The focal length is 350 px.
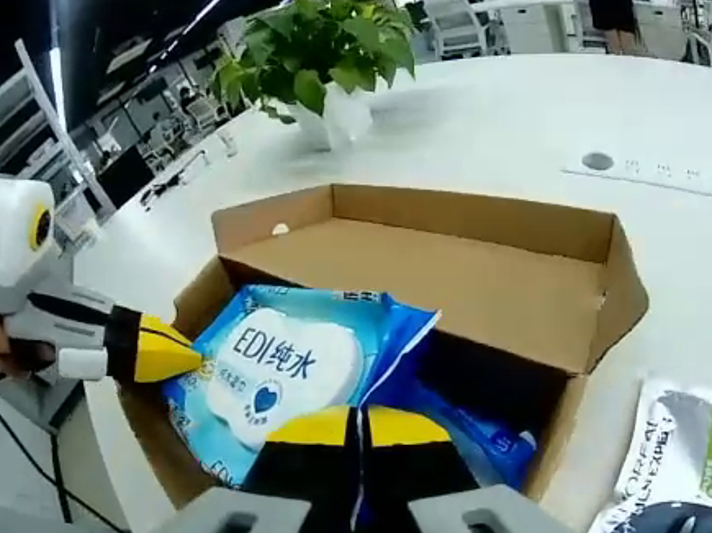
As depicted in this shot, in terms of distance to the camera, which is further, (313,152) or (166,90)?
(166,90)

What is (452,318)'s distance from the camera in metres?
0.167

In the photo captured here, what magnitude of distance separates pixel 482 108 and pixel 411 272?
18.23 inches

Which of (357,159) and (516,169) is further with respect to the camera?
(357,159)

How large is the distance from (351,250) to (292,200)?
11.3 centimetres

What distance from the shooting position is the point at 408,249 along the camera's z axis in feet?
0.904

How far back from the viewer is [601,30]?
1.520m

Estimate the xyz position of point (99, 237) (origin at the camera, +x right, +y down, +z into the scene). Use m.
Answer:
(-1.031, -0.106, 1.100)

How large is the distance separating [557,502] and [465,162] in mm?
398

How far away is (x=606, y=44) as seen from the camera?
162.3 centimetres

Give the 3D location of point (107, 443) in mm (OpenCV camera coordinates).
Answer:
(-298, 216, 292)

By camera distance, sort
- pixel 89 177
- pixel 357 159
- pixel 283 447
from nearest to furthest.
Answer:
pixel 283 447, pixel 357 159, pixel 89 177

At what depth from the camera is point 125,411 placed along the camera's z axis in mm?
195

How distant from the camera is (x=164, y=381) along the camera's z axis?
7.87 inches

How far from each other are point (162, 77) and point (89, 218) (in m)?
5.058

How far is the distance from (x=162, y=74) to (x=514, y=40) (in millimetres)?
5971

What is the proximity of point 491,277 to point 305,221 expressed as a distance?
222 mm

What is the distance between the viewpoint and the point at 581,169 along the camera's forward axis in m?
0.325

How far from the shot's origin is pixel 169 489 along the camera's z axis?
0.469 ft

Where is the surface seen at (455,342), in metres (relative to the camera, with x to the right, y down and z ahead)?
(0.046, 0.036, 0.153)

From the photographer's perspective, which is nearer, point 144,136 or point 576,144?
point 576,144

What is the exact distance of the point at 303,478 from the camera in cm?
6.8

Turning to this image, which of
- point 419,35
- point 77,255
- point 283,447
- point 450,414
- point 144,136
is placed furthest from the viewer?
point 144,136
